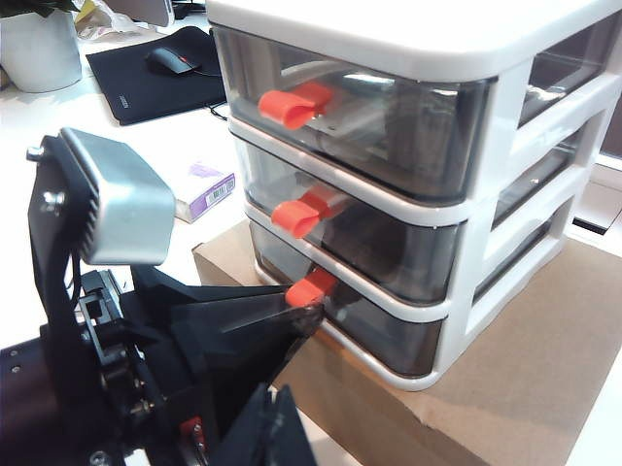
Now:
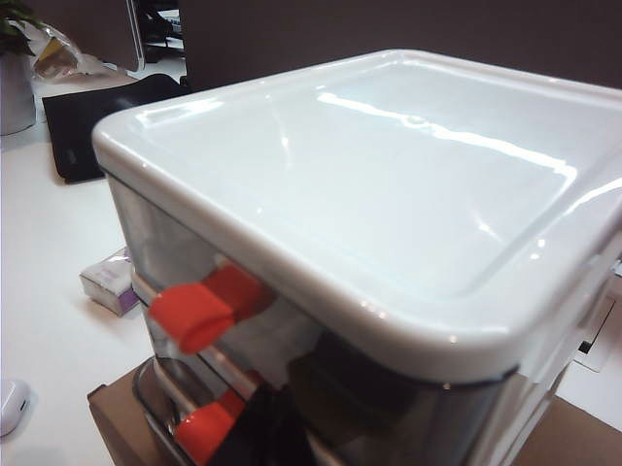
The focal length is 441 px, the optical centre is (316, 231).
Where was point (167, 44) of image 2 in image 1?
[192, 1]
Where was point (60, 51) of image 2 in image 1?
[93, 13]
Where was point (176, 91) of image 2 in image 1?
[207, 42]
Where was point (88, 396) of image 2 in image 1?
[192, 250]
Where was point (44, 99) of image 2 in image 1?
[87, 56]
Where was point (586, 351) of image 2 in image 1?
[602, 234]
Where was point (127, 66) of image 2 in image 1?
[158, 21]
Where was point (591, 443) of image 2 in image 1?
[597, 264]
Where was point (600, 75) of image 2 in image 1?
out of view
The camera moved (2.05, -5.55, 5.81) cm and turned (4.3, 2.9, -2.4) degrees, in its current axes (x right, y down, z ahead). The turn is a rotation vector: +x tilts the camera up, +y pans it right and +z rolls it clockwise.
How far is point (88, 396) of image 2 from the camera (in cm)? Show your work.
Same point in image 1: (192, 250)
Lens distortion: small
Corrected for the turn = (192, 250) rotated by (-4.3, -2.9, 2.4) degrees = (165, 278)
Parallax in y = 278 − 396 = -118 px
Pixels from centre = 278 − 231 = 47 px
Depth = (focal length × move down − pixels from centre × move ahead) ÷ parallax = (441 × (-5.55) − 47 × 5.81) ÷ (-118) = (-2447.55 − 273.07) ÷ (-118) = -2720.62 ÷ (-118) = 23.1 cm
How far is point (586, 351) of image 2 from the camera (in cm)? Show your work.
Same point in image 1: (602, 234)
Lens distortion: small
Corrected for the turn = (602, 234) rotated by (-4.3, -2.9, 2.4) degrees = (571, 278)
Parallax in y = 278 − 351 = -73 px
Pixels from centre = 278 − 231 = 47 px
Depth = (focal length × move down − pixels from centre × move ahead) ÷ parallax = (441 × (-5.55) − 47 × 5.81) ÷ (-73) = (-2447.55 − 273.07) ÷ (-73) = -2720.62 ÷ (-73) = 37.3 cm
